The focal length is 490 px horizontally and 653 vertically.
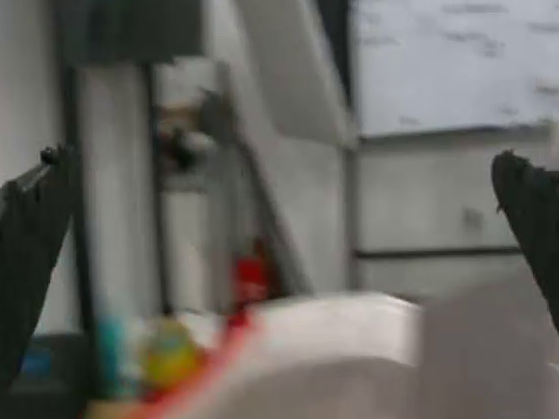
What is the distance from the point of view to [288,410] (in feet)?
0.947

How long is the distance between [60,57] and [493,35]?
92.80 inches

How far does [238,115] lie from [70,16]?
2.204m

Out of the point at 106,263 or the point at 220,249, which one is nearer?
the point at 106,263

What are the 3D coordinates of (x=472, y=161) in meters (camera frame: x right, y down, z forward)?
(1.092, -0.212, 2.883)

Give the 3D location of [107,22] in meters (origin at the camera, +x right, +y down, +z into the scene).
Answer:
(-0.317, -0.258, 0.870)

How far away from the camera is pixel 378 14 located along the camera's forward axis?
258.7 cm

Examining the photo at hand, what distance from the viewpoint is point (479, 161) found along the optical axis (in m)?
2.882

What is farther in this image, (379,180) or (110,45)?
(379,180)

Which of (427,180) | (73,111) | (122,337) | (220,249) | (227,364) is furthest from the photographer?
(427,180)

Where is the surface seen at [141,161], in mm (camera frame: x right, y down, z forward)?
(-402, -106, 1404)

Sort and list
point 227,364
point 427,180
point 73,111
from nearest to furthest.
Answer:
point 227,364 < point 73,111 < point 427,180

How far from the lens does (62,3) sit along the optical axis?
29.70 inches

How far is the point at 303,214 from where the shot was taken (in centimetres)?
304.8

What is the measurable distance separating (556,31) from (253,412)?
2.783 m

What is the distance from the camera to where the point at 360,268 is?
3.020 meters

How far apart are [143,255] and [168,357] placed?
420 millimetres

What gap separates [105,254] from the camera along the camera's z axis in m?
1.189

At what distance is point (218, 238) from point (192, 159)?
0.396 metres

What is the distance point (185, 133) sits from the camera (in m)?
2.180

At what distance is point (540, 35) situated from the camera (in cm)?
255.8

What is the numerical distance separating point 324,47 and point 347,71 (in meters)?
0.200

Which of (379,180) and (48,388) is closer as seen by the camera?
(48,388)
